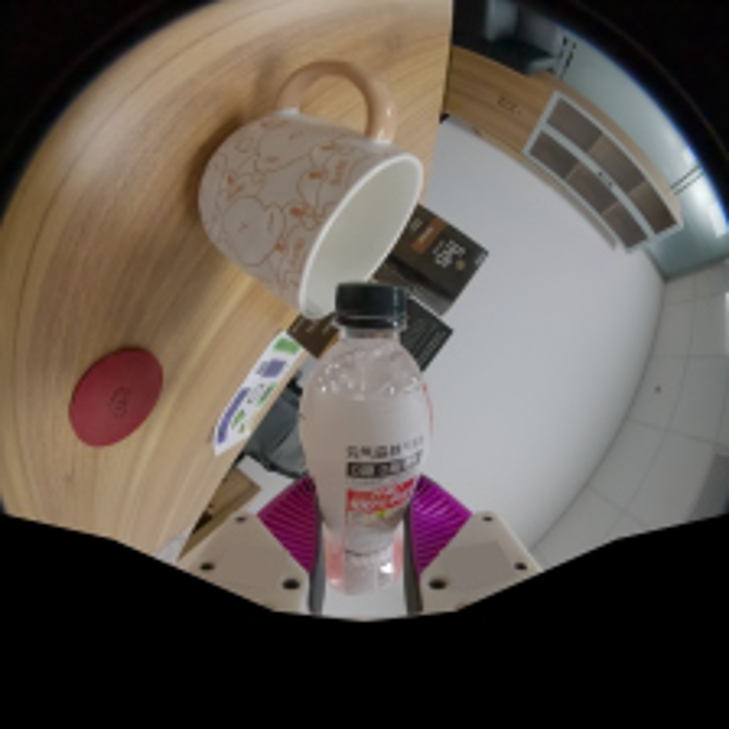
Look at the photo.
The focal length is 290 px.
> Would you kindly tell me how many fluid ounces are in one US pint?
16 US fluid ounces
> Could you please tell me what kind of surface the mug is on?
A wood-grain tabletop
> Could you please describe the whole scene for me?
A gripper with purple ridged fingers is at the bottom of a wide, rounded view, with a clear, black-capped bottle between its fingers. Behind the bottle are a pale mug with an orange-brown line pattern and a flat red item on a wood-grain tabletop. Dark printed boxes, a pale floor and a cabinet with shelves can be seen further back.
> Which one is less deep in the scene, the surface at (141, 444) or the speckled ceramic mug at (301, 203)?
The speckled ceramic mug at (301, 203)
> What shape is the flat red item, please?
It is a round, flat disc.
